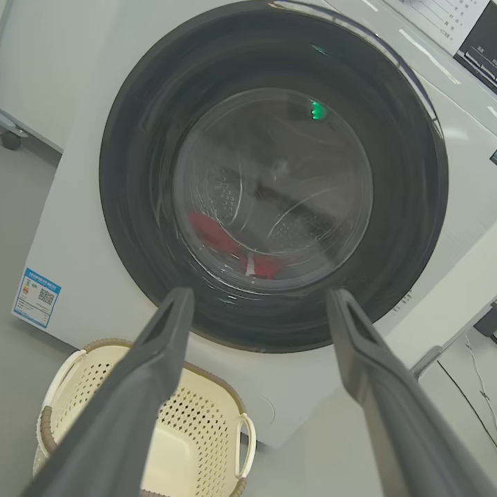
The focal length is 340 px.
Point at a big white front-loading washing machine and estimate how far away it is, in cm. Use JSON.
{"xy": [313, 139], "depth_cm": 50.1}
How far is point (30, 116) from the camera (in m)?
1.098
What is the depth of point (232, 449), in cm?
55.5
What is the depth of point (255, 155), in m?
0.531
